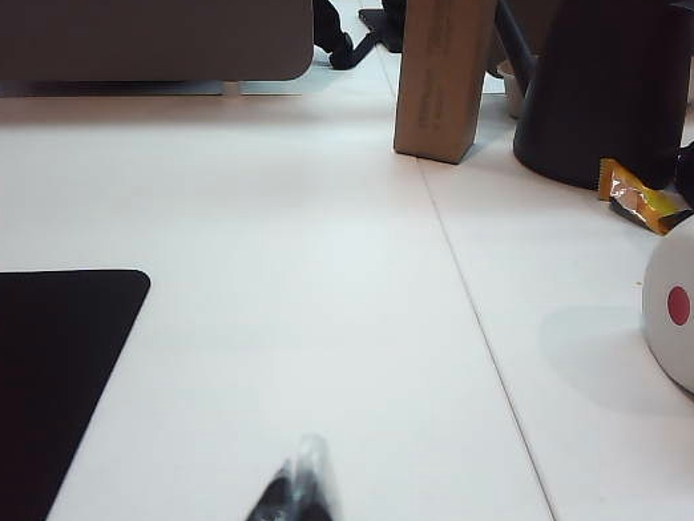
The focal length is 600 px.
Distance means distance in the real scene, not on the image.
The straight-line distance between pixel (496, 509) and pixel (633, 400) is 105 millimetres.
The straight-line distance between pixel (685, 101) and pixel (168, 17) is 531 millimetres.
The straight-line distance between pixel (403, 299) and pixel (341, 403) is 98 millimetres.
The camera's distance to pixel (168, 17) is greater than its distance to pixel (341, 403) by 369 millimetres.
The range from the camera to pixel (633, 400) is 310 millimetres.
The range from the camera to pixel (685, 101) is 500 millimetres.
